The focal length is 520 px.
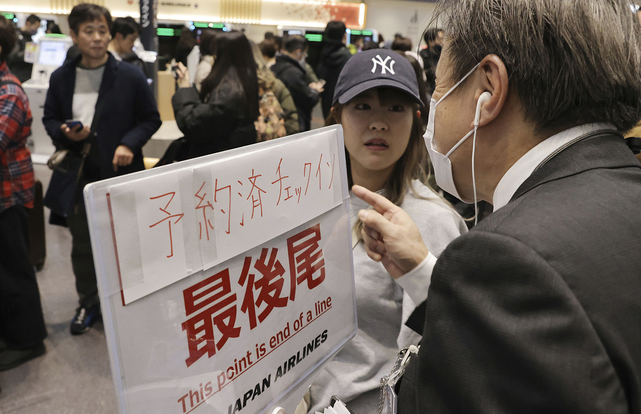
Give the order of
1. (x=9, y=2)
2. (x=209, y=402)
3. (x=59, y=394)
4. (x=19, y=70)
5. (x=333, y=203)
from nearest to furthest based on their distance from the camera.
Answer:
(x=209, y=402) < (x=333, y=203) < (x=59, y=394) < (x=19, y=70) < (x=9, y=2)

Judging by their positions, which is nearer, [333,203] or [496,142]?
[496,142]

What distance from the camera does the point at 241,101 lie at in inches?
119

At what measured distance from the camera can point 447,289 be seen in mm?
664

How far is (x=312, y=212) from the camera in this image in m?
1.03

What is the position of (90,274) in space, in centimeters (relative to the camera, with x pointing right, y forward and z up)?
(-148, 329, -43)

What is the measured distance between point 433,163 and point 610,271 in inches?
17.9

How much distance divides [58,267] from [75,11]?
6.68 feet

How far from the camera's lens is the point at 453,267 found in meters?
0.66

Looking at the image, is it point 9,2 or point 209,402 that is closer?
point 209,402

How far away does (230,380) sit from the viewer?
0.85 m

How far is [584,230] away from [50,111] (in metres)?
3.18

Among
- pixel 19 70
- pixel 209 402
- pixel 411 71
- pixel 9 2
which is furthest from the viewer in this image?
pixel 9 2

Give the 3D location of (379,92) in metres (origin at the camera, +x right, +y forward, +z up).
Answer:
(0.17, 1.51, 0.33)

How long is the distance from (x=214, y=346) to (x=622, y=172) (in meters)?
0.65

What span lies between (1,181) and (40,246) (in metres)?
1.32

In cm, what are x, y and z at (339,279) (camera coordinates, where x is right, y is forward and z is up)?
(4, 115, -16)

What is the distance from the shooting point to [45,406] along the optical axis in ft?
8.31

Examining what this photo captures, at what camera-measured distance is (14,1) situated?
994cm

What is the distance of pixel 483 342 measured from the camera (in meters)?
0.62

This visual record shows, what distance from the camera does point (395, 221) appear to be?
1182 mm

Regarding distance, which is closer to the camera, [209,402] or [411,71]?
[209,402]

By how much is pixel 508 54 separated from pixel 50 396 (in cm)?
274
